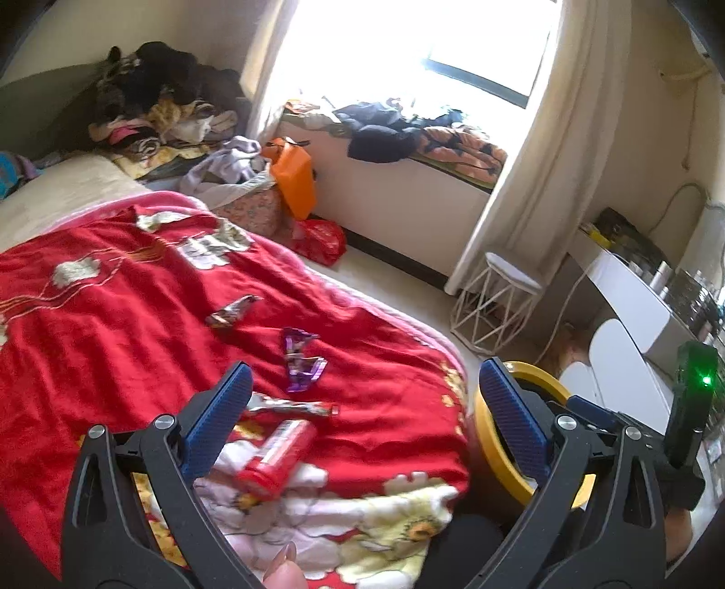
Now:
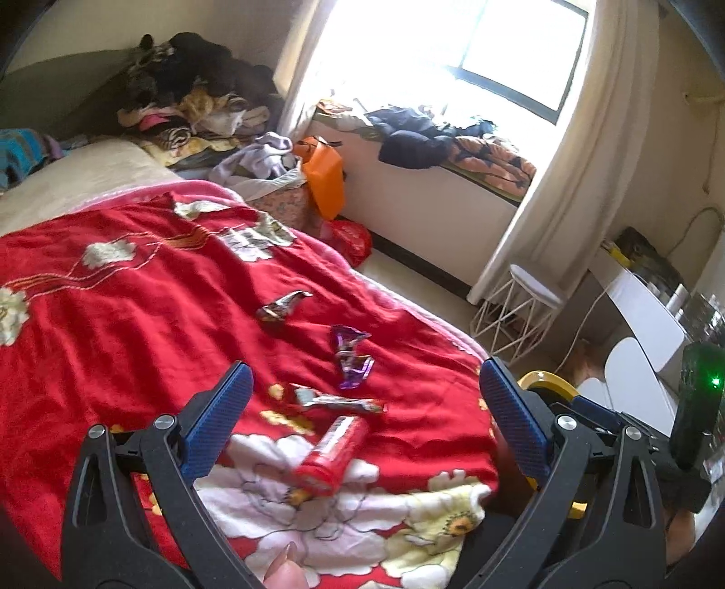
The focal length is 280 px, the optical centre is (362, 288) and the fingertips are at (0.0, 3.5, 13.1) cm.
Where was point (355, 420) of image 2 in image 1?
[300, 423]
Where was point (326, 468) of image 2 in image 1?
[265, 473]
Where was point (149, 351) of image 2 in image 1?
[109, 364]
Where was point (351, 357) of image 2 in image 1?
[300, 360]
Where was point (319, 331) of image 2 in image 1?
[269, 335]
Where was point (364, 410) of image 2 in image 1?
[310, 414]
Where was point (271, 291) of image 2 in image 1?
[223, 297]
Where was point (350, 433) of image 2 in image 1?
[294, 437]
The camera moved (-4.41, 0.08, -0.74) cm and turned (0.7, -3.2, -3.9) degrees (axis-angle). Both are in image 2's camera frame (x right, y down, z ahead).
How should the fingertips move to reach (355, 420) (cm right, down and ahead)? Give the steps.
Same point in image 1: (300, 423)
Lens distortion: too large to triangulate
Estimated depth ≈ 23.5 cm
Right of the camera ≈ -0.7 cm
Down from the camera ≈ 12.0 cm
Offset = (right, down, depth) - fingertips = (-0.7, 12.0, 23.5) - (0.0, 3.5, 13.1) = (-0.7, 8.5, 10.4) cm
If I closed now, would that point be between the fingertips? no
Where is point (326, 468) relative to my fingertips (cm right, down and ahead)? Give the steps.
Same point in image 1: (265, 473)
Lens distortion: too large to triangulate
Estimated depth ≈ 17.0 cm
Right of the camera ≈ -2.6 cm
Down from the camera ≈ 12.9 cm
Offset = (right, down, depth) - fingertips = (-2.6, 12.9, 17.0) - (0.0, 3.5, 13.1) = (-2.6, 9.4, 3.9) cm
If I closed now, would that point be between the fingertips? no
